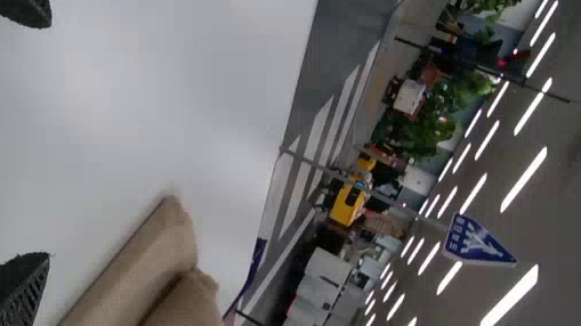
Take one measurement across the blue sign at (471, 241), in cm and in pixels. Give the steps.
Real size: about 50.0 cm
Edges: (447, 233), (513, 255)
Apparent size = sqrt((513 - 447)^2 + (255 - 233)^2) = 70 px
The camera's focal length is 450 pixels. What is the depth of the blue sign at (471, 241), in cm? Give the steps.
Distance = focal length * real size / apparent size = 450 * 50.0 / 70 = 321.4 cm
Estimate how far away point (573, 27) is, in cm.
669.8
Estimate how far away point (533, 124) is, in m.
6.48
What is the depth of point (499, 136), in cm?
772.6
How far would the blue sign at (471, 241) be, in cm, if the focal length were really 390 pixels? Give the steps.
Distance = focal length * real size / apparent size = 390 * 50.0 / 70 = 278.6 cm
